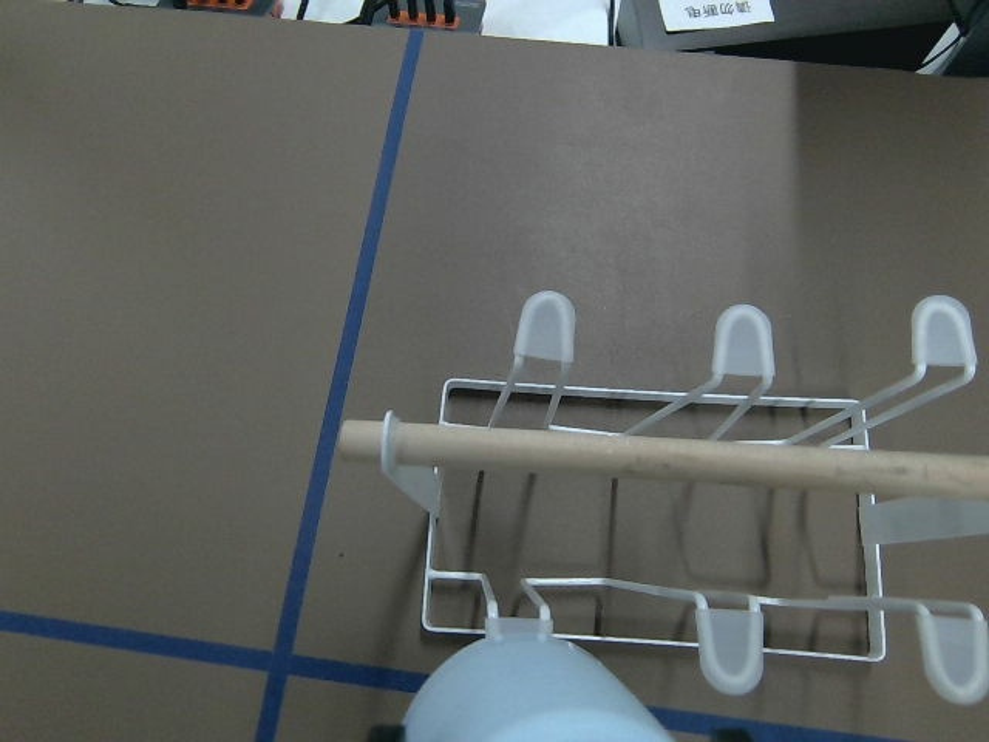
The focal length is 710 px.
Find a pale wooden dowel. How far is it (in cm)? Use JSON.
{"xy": [795, 467], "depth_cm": 21.5}
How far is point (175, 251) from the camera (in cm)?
43.8
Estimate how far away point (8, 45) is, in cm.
48.8
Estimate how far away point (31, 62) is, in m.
0.483
